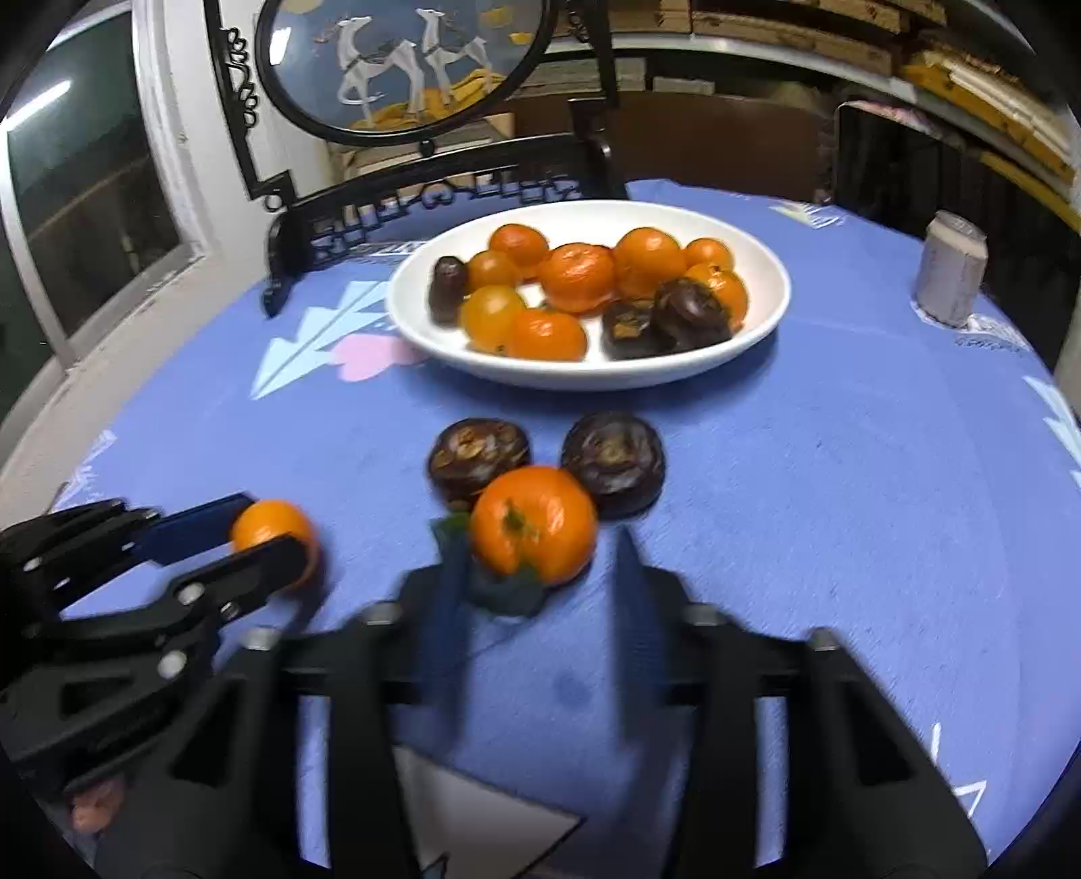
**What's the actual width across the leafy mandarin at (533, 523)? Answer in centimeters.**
3.9

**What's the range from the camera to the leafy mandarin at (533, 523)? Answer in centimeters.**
11.9

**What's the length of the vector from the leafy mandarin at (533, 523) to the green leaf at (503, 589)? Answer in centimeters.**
2.2

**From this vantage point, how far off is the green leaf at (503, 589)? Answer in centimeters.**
11.5

